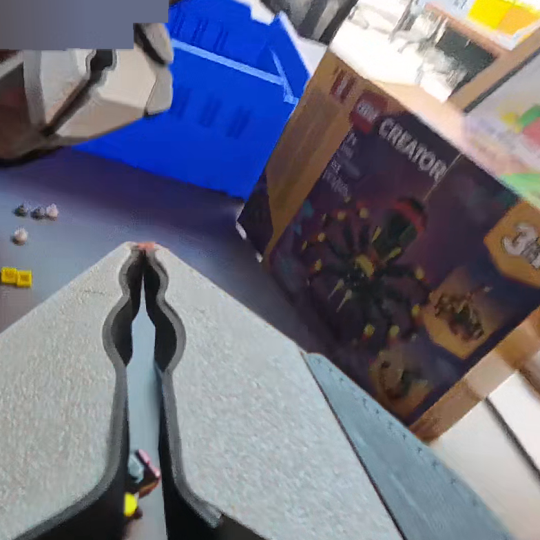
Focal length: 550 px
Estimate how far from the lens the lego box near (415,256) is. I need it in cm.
31.6 cm
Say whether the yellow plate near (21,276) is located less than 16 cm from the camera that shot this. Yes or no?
no
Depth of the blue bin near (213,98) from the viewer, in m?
0.404 m
